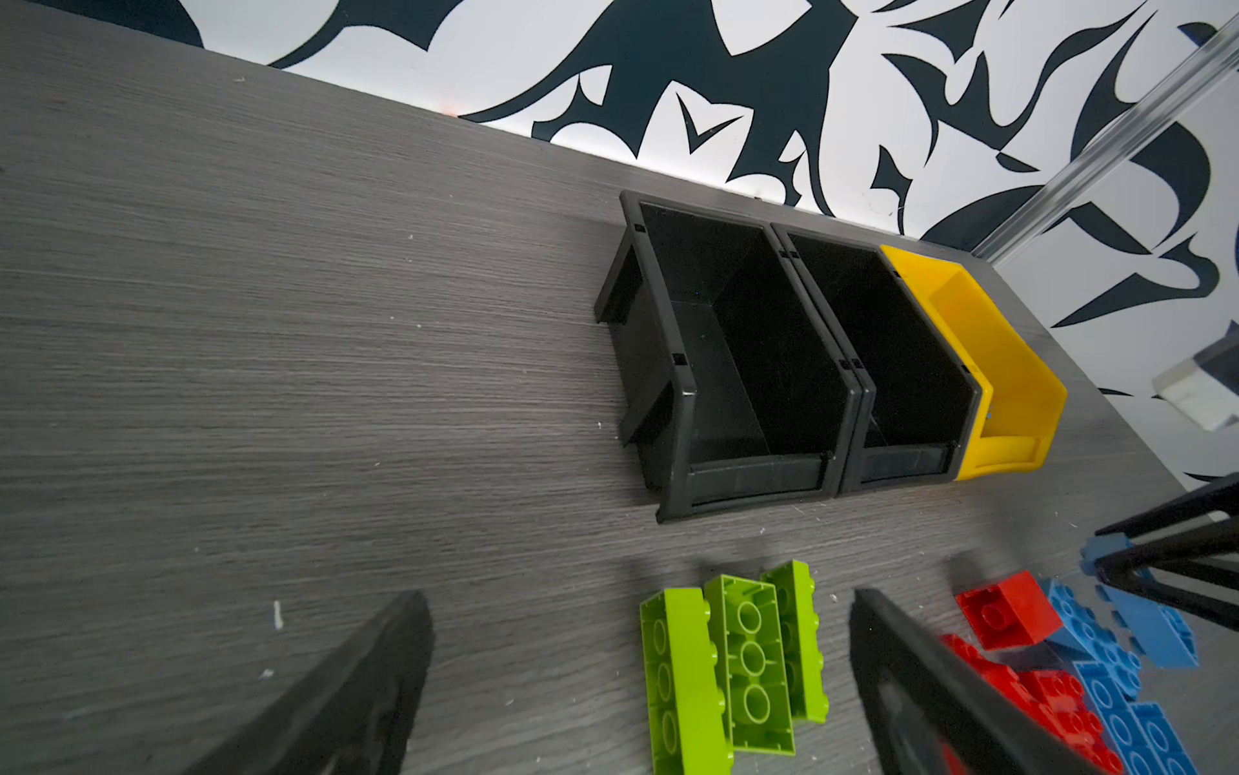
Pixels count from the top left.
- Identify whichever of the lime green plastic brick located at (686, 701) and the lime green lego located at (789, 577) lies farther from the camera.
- The lime green lego is the more distant one.
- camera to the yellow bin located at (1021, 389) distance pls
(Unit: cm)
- Approximately 36.8 centimeters.
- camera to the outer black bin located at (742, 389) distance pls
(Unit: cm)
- Roughly 32.7 centimeters.
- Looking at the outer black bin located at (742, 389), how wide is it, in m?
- I'd put it at 0.131 meters.
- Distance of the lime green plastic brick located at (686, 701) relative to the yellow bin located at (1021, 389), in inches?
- Looks like 15.1 inches.
